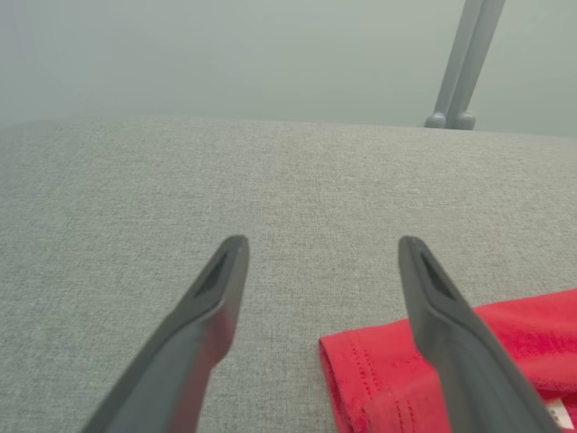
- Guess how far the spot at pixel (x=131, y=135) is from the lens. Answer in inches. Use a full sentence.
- Measured from the camera, the spot at pixel (x=131, y=135) is 13.2 in away.
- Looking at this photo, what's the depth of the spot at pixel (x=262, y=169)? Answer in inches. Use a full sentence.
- The spot at pixel (x=262, y=169) is at a depth of 11.6 in.
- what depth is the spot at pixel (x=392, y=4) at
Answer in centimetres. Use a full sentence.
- Along the camera's viewing axis, the spot at pixel (x=392, y=4) is 56.1 cm out.
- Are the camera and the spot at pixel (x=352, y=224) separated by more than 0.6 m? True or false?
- False.
